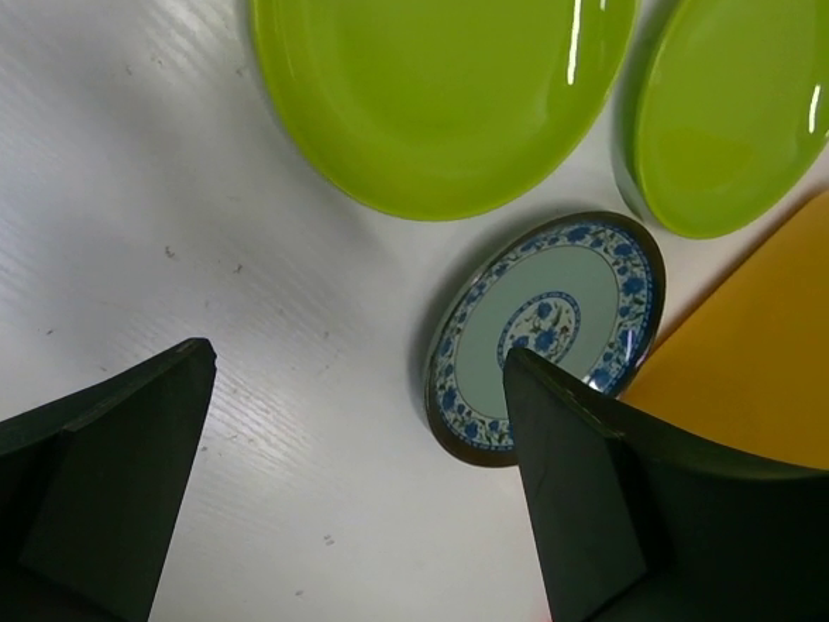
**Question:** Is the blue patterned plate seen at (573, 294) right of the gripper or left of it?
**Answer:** right

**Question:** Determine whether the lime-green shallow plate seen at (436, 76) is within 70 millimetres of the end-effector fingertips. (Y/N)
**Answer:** N

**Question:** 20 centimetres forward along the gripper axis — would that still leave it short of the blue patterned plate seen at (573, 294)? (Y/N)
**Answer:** N

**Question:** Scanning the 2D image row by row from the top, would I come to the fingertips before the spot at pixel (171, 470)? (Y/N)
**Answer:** Y

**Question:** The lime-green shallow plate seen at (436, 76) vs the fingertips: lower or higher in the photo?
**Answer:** higher

